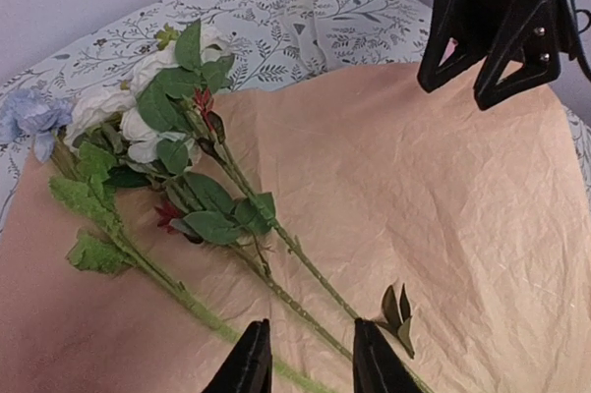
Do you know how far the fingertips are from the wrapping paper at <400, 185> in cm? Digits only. 19.5
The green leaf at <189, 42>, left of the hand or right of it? left
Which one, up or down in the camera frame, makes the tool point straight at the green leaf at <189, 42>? up
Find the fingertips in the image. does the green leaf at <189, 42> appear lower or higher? higher
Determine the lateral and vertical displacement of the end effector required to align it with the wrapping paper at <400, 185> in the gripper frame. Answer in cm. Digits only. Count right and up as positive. 7.3, -4.4
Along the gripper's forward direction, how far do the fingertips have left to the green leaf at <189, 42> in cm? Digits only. 23.7
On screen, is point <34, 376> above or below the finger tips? below
